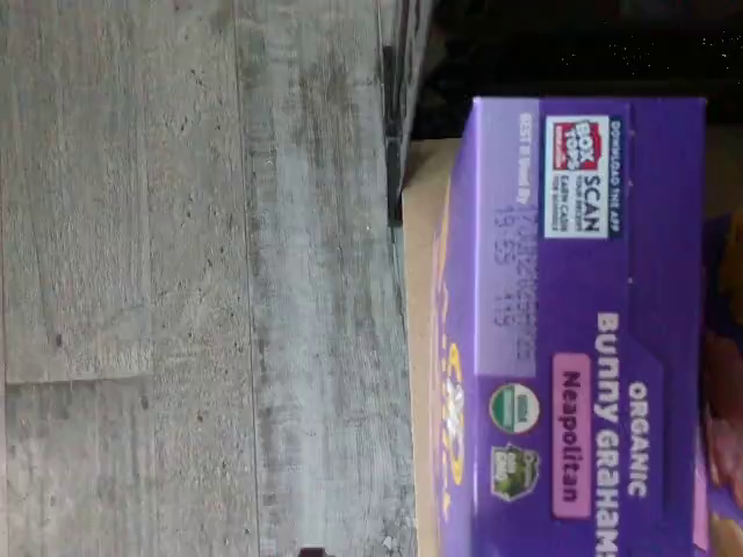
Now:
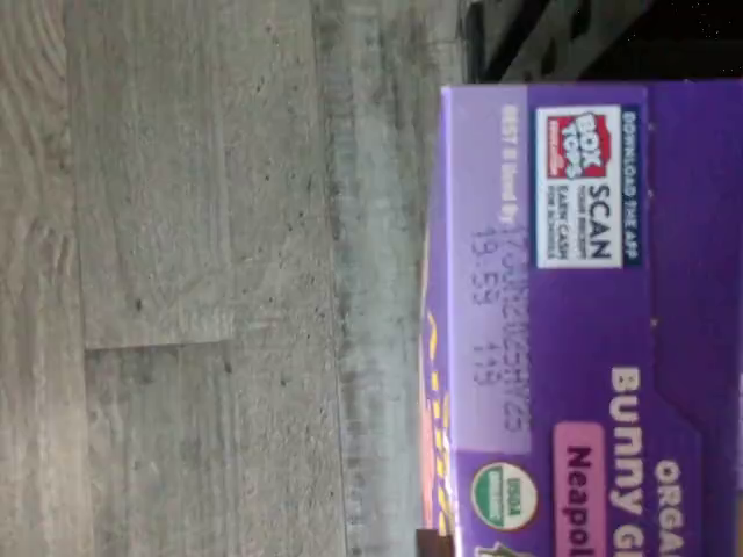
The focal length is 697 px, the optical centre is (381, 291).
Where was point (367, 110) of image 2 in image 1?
[288, 149]
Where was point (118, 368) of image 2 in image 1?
[38, 403]
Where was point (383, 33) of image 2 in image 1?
[304, 75]
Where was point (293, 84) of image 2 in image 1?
[215, 124]
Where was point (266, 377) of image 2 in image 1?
[183, 412]
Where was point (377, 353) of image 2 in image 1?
[295, 387]
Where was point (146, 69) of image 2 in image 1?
[74, 110]
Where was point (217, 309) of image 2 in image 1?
[136, 344]
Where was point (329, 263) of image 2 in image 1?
[248, 299]
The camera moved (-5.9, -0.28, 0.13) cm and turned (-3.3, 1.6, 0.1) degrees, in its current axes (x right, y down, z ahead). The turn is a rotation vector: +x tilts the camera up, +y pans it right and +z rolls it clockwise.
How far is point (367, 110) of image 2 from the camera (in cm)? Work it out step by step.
Match in image 1: (288, 149)
Lens distortion: small
Without the rotation = (288, 149) rotated by (3.3, -1.6, -0.1) degrees = (266, 106)
Parallax in x = 266 − 367 = -101 px
Pixels from centre = 266 − 381 = -115 px
Depth = (focal length × move right − pixels from centre × move ahead) ÷ parallax = (697 × (-5.9) − (-115) × 0.13) ÷ (-101) = (-4112.3 − (-14.95)) ÷ (-101) = -4097.35 ÷ (-101) = 40.6 cm
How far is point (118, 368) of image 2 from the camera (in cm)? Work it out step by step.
Match in image 1: (38, 403)
Lens distortion: small
Without the rotation = (38, 403) rotated by (3.3, -1.6, -0.1) degrees = (16, 364)
Parallax in x = 16 − 118 = -102 px
Pixels from centre = 16 − 381 = -365 px
Depth = (focal length × move right − pixels from centre × move ahead) ÷ parallax = (697 × (-5.9) − (-365) × 0.13) ÷ (-102) = (-4112.3 − (-47.45)) ÷ (-102) = -4064.85 ÷ (-102) = 39.9 cm
